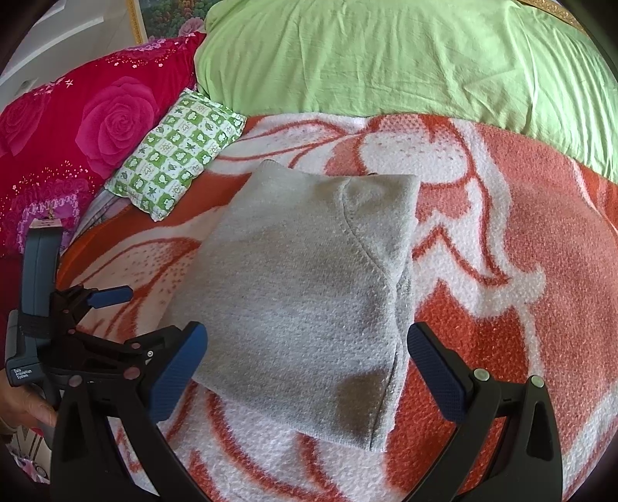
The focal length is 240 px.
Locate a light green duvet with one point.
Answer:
(386,58)

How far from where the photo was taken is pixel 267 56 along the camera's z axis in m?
0.38

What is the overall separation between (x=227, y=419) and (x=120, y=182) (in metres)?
0.57

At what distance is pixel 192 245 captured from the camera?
359mm

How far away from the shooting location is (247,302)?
0.20 m

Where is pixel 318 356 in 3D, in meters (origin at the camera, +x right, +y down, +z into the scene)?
(0.009, 0.075, 0.163)

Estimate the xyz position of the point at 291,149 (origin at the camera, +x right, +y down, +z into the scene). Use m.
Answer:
(-0.030, -0.216, 0.449)

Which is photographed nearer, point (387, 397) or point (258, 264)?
point (387, 397)

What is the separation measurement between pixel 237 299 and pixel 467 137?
1.467ft

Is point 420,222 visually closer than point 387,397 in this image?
No

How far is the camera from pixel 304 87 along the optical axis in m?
0.41

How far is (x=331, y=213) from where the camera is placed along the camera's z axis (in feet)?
0.78

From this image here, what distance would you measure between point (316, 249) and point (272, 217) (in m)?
0.08

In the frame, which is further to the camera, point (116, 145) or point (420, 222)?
point (116, 145)

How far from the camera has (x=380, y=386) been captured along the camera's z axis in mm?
137

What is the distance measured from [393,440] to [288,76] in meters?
0.60

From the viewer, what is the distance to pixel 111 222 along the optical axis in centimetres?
48.3

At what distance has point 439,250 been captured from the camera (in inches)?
9.76

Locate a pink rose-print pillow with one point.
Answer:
(77,128)
